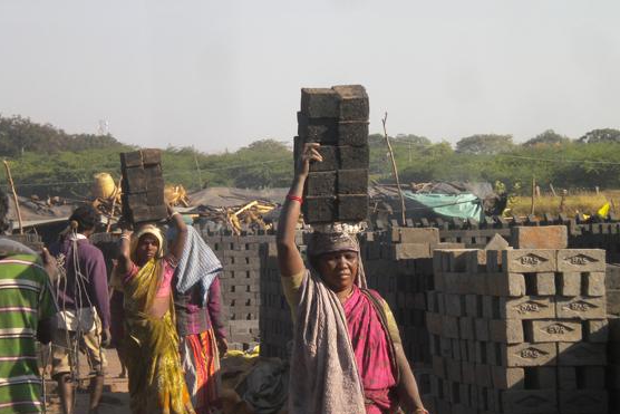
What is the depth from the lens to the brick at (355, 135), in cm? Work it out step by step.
Edge pixels: (337, 134), (368, 134)
Physical span parallel to the image plane ~ 14.7 cm
Apparent span = 368 - 337 = 31 px
Focal length ~ 1220 px
Depth = focal length * physical span / apparent span = 1220 * 14.7 / 31 = 578.5 cm
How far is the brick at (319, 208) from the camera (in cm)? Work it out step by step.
Edge pixels: (302, 210), (335, 210)
Physical span parallel to the image plane ~ 14.6 cm
Apparent span = 335 - 302 = 33 px
Depth = focal length * physical span / apparent span = 1220 * 14.6 / 33 = 539.8 cm
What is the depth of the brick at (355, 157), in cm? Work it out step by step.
Edge pixels: (338, 157), (369, 157)
Physical span parallel to the image plane ~ 14.3 cm
Apparent span = 369 - 338 = 31 px
Depth = focal length * physical span / apparent span = 1220 * 14.3 / 31 = 562.8 cm
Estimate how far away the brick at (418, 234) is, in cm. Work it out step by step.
Edge pixels: (390, 235), (439, 235)
Physical span parallel to the image plane ~ 37.2 cm
Apparent span = 439 - 390 = 49 px
Depth = focal length * physical span / apparent span = 1220 * 37.2 / 49 = 926.2 cm
